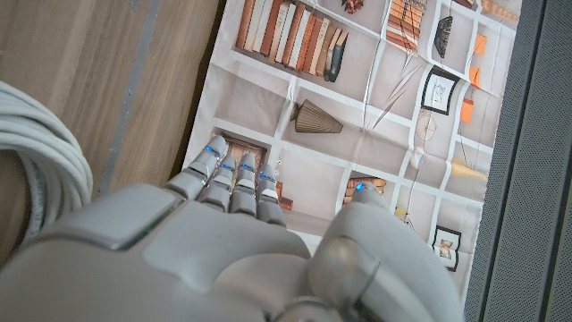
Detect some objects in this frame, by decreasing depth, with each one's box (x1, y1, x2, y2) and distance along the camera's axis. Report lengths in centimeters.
- grey perforated metal panel: [465, 1, 543, 322]; 108.9 cm
- bookshelf print poster: [184, 0, 521, 298]; 54.0 cm

